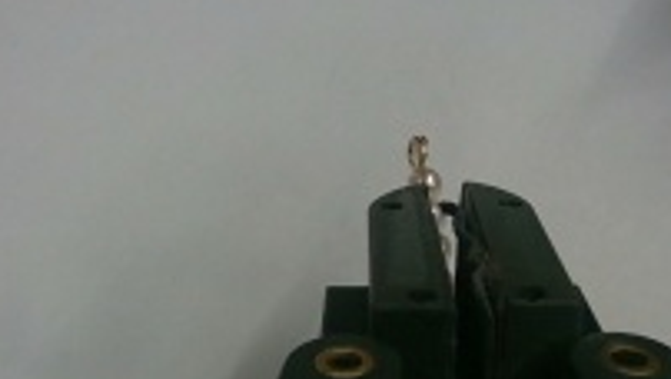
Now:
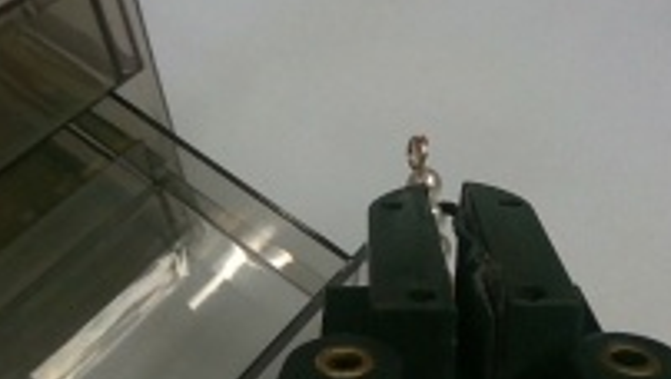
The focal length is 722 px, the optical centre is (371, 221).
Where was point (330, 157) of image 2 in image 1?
out of view
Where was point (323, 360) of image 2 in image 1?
on the gripper
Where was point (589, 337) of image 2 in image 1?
on the gripper
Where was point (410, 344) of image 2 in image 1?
on the gripper
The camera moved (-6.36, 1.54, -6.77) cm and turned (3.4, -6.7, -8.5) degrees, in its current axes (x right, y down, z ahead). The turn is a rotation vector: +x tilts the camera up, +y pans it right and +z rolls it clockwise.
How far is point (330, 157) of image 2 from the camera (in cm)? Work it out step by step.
In image 1: out of view, so can't triangulate
Depth by eye ≈ 24.5 cm
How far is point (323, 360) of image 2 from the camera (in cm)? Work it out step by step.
In image 1: it moves with the camera, so can't triangulate
Depth by eye ≈ 7.4 cm
